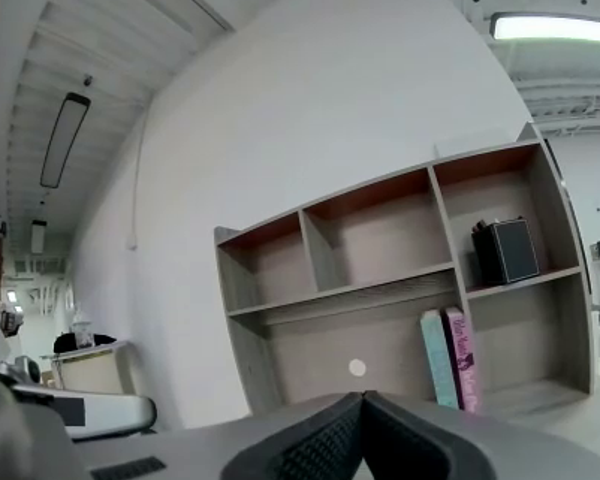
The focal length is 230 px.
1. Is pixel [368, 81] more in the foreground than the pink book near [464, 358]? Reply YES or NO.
NO
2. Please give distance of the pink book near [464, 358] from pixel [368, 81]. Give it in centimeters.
~83.3 centimeters
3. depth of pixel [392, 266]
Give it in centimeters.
~53.7 centimeters
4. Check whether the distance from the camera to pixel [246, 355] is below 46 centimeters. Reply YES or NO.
NO
